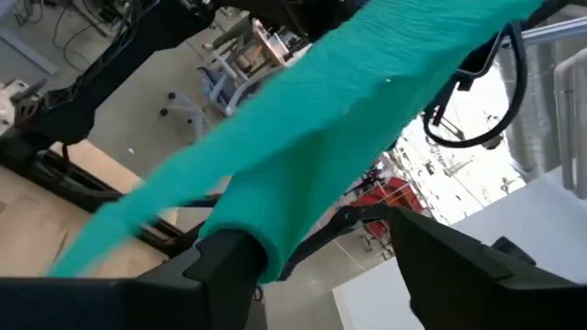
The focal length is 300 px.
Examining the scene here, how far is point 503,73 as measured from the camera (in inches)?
114.01

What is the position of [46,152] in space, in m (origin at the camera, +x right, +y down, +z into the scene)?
(-0.479, -0.029, 0.565)

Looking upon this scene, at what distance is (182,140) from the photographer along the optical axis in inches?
108.34

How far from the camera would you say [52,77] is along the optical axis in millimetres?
1789

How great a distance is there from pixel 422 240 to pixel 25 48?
2.432m

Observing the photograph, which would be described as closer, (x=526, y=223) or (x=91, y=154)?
(x=91, y=154)

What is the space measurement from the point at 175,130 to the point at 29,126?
7.787ft

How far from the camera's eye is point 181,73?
11.529 feet

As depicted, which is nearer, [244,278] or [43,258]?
[244,278]

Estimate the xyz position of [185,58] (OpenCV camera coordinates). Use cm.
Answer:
(-139.9, -139.6, 377.3)

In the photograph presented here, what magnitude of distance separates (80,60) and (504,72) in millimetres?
3672

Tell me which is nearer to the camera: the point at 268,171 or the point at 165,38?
the point at 268,171

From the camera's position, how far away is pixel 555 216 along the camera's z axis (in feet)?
9.127

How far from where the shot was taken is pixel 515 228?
114.50 inches

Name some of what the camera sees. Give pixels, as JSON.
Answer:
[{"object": "bandage", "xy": [348, 109]}]

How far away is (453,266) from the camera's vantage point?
6.8 centimetres

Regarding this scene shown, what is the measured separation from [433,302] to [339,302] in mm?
3870

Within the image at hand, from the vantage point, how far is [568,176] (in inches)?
106.74
